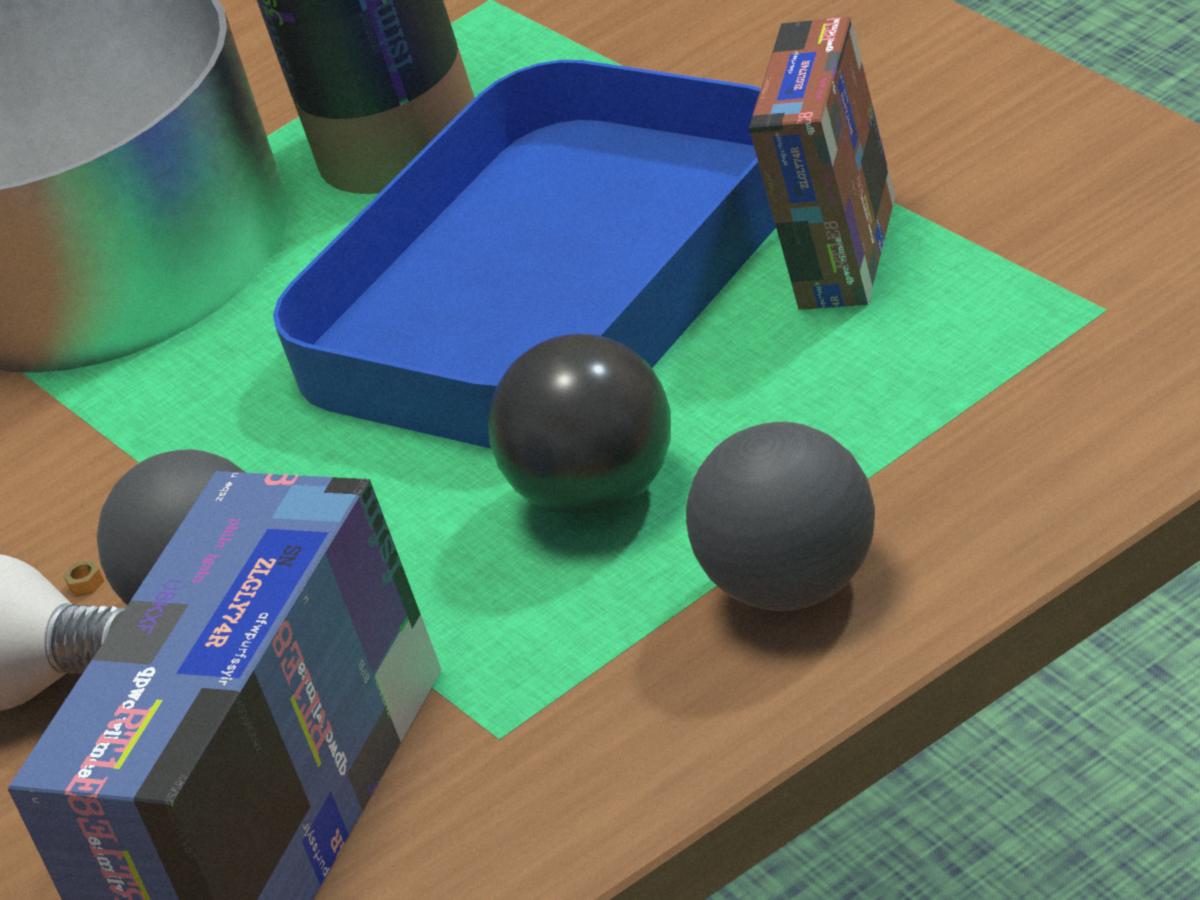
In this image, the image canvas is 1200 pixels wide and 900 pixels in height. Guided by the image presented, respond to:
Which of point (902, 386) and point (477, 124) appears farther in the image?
point (477, 124)

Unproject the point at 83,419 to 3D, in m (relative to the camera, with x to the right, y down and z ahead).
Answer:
(-0.214, -0.013, 1.482)

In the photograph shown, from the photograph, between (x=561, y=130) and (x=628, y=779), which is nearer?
(x=628, y=779)

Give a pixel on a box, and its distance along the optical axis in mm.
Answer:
(823, 163), 1365 mm

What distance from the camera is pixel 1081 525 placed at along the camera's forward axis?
4.172 ft

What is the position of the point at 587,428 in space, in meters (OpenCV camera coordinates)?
(-0.005, -0.008, 1.300)

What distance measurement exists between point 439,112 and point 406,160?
2.5cm

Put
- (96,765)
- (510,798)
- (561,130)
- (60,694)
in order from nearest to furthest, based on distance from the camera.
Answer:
(96,765) → (510,798) → (60,694) → (561,130)

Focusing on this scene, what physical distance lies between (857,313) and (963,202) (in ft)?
0.252

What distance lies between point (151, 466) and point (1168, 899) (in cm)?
98.1

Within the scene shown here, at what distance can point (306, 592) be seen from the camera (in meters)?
1.207

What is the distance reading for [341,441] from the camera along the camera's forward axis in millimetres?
1424

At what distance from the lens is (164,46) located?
1595 millimetres

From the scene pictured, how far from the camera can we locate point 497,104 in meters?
1.546

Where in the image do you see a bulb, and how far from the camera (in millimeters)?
(43, 633), 1309 millimeters

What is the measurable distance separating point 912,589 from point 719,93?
0.312 meters

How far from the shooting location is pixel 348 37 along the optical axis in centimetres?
151.1

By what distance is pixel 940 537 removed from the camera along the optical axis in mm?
1286

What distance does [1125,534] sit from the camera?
126.2 centimetres
